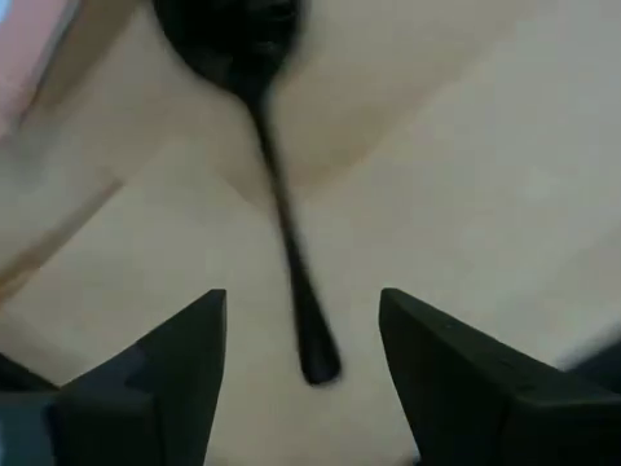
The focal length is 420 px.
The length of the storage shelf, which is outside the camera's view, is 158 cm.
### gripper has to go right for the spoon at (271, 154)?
nope

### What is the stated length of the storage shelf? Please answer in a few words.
158 cm

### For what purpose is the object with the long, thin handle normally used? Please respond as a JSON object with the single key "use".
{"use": "scooping, stirring or serving food"}

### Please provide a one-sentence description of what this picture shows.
A dark spoon lies on a pale, wood-like surface, with two black gripper fingers at the bottom of the view and part of a pink and light blue object in the upper left corner.

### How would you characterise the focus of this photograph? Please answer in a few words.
Blurry and soft

